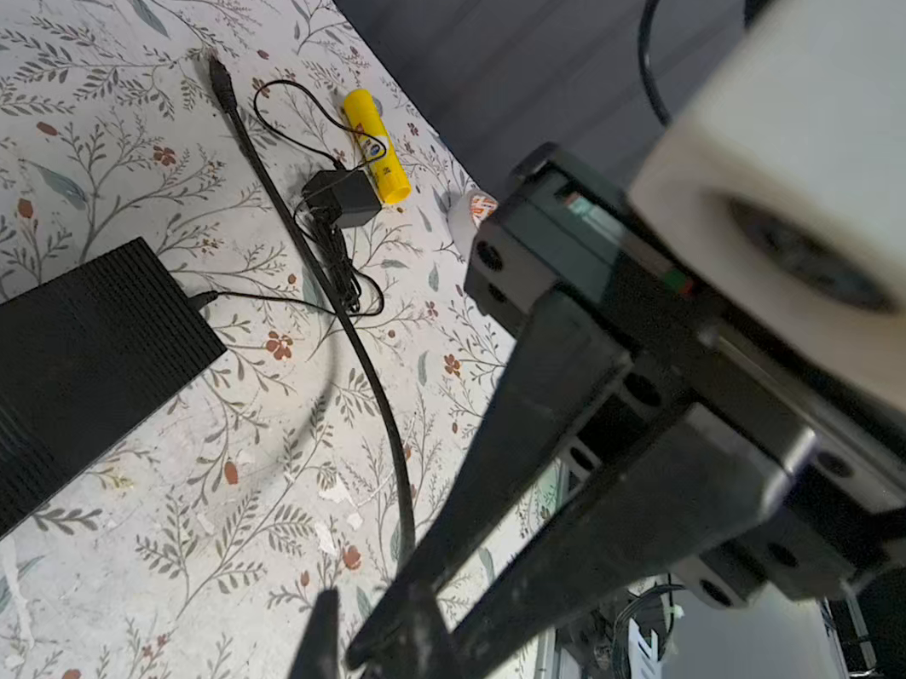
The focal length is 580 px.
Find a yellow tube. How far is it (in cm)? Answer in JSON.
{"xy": [391, 181], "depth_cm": 47.5}
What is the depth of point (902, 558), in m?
0.104
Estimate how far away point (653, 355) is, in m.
0.107
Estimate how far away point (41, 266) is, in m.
0.261
